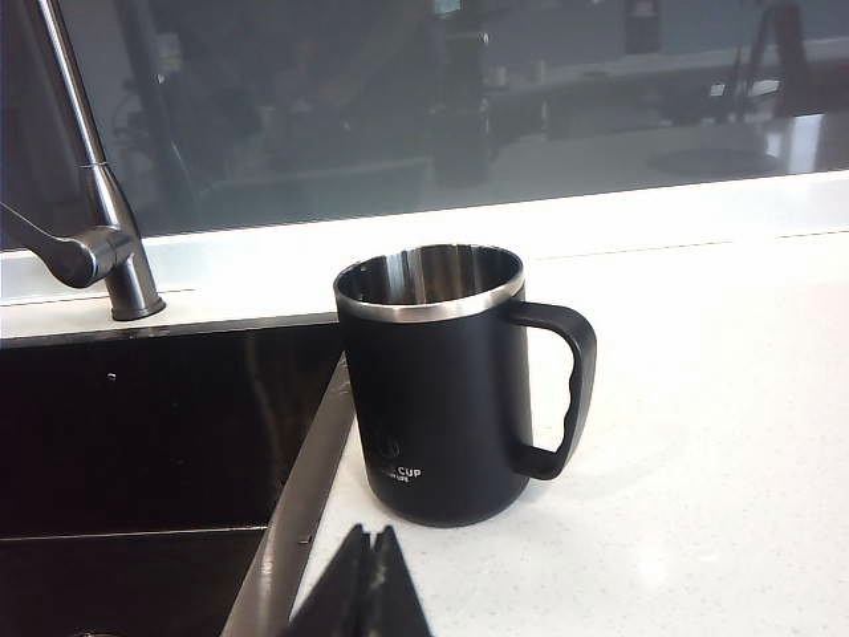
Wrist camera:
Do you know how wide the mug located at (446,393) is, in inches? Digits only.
4.1
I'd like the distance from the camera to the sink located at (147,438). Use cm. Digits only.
53.5
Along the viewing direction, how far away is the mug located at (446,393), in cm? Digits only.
24.2
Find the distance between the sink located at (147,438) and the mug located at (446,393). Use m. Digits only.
0.397
